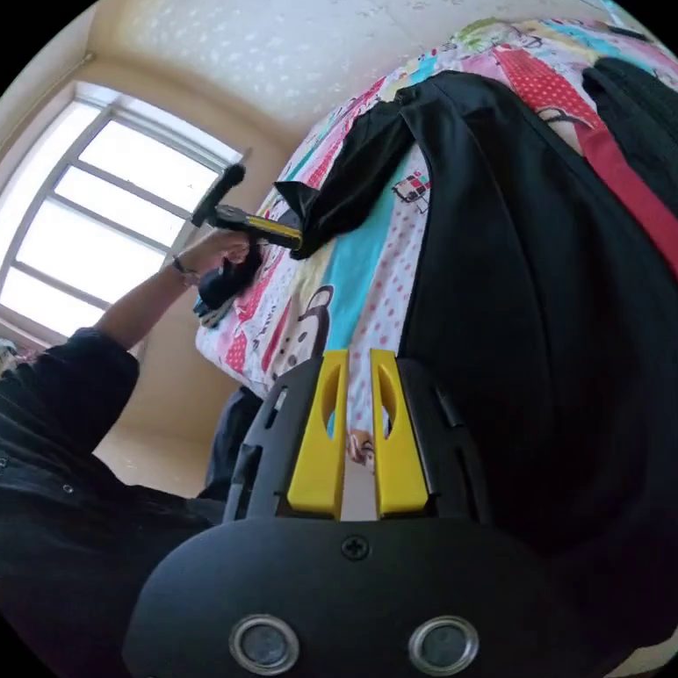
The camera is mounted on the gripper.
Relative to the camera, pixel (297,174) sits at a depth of 107.4 cm.
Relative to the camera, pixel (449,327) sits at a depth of 19.0 cm.
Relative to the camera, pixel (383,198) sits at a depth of 41.0 cm.
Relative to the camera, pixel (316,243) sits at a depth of 50.1 cm.
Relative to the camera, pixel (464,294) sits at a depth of 19.0 cm.
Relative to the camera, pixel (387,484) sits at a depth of 6.0 cm.
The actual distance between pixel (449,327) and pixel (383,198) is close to 33.3 cm.
